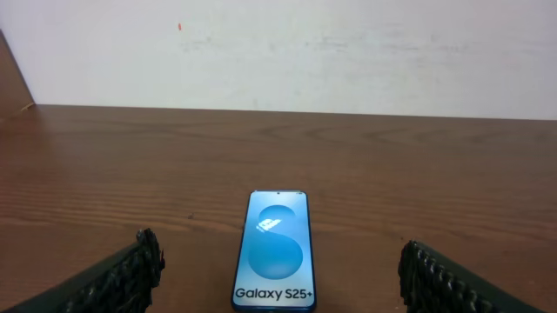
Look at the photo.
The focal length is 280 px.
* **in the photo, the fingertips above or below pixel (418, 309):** Above.
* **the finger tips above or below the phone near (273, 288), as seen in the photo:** Above.
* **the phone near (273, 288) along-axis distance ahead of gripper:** 10.5 cm.
